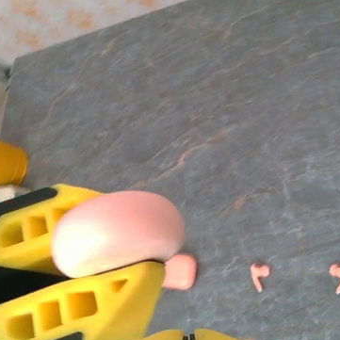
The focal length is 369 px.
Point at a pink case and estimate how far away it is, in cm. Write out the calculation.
Location: (119, 230)
Endpoints: (51, 242), (182, 218)
Apparent size = √((182 − 51)² + (242 − 218)²) = 133 px
Physical size ≈ 4.7 cm
Distance = focal length × physical size ÷ apparent size = 369 × 4.7 ÷ 133 = 13.0 cm
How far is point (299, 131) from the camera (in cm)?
45.9
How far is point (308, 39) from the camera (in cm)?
48.0
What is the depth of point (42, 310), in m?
0.13
